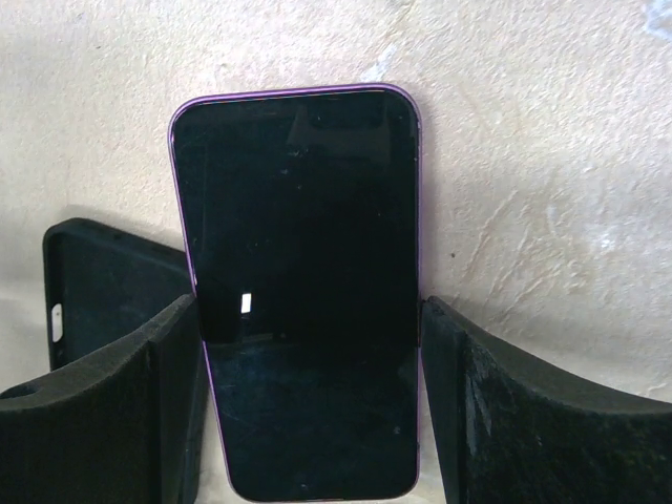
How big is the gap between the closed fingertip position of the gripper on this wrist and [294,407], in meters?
0.04

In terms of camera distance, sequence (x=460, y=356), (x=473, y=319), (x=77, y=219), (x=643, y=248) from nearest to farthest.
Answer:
(x=460, y=356) → (x=643, y=248) → (x=473, y=319) → (x=77, y=219)

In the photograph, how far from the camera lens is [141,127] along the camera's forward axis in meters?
0.16

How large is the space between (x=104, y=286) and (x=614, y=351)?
0.620 ft

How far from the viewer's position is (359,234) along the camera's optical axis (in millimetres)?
135

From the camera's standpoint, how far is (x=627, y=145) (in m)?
0.12

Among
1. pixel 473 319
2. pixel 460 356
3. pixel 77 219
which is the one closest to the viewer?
pixel 460 356

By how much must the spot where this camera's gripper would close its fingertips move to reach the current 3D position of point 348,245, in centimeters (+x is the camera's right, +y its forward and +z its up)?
(1.1, -1.3, 2.0)

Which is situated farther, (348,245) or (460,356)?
(348,245)

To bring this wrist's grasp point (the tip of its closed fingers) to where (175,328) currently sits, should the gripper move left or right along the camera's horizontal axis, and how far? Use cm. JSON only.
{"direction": "left", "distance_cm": 3.3}

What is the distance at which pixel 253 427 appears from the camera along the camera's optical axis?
15.8 cm

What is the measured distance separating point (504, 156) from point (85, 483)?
0.404 feet

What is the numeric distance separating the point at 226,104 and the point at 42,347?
17.3 centimetres

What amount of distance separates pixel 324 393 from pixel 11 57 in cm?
16.5

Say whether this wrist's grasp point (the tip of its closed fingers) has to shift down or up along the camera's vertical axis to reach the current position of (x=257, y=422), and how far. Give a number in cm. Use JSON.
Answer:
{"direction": "down", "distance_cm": 4.2}

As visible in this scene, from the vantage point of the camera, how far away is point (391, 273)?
0.14 meters

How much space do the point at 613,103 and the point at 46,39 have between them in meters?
0.18

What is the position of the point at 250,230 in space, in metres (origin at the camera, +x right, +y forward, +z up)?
(-0.026, 0.135, 0.006)

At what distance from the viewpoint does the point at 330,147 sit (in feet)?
0.41

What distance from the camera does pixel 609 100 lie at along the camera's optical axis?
118 millimetres

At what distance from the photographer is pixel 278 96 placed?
0.12 m

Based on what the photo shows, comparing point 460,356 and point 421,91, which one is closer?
point 460,356

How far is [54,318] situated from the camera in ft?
0.65

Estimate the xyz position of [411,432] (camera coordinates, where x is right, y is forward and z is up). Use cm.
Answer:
(2.6, 15.8, -6.2)

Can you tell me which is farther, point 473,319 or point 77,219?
point 77,219

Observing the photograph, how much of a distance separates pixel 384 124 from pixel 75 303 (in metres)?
0.16

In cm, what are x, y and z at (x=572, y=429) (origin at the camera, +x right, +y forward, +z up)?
(3.2, 6.2, -2.4)
